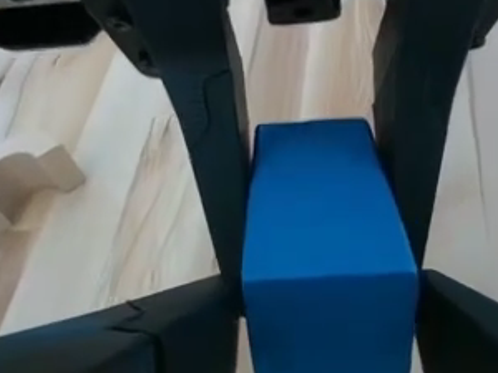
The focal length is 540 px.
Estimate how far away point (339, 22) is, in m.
0.332
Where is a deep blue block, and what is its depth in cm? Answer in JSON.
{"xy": [329, 266], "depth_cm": 9.3}
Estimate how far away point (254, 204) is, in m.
0.110
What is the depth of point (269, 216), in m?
0.106
